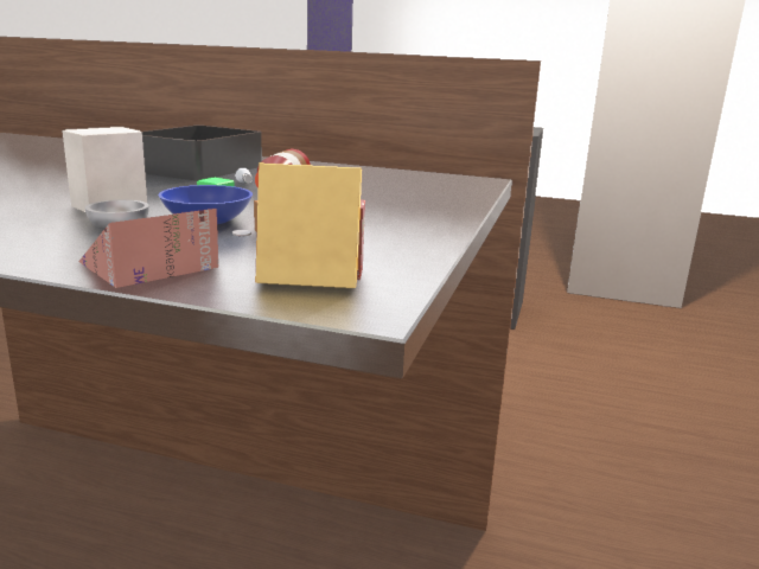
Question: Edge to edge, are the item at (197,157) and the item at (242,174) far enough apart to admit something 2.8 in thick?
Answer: Nope.

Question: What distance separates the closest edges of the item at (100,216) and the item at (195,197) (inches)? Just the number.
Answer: 0.5

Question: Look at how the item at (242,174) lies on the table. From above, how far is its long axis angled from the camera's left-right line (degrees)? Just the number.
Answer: 62

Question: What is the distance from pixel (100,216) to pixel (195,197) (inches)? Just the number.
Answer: 4.5

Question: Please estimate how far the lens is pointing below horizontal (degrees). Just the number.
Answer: 20

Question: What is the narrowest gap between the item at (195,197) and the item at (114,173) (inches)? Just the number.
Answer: 1.9

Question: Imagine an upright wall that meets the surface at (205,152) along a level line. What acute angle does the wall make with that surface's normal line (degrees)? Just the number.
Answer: 90

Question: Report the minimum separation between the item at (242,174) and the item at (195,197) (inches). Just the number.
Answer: 5.6

